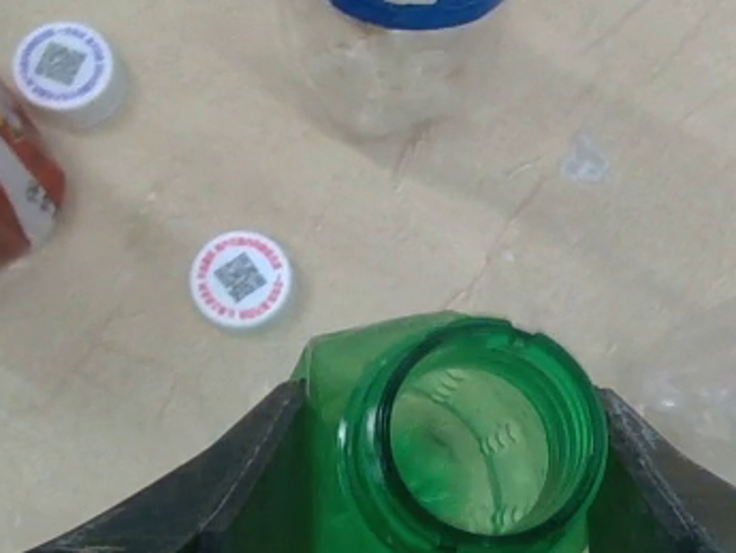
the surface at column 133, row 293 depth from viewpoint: 0.254 m
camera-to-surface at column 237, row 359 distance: 0.250 m
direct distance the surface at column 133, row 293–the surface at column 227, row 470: 0.160 m
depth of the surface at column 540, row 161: 0.268 m
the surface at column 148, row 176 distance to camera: 0.263 m
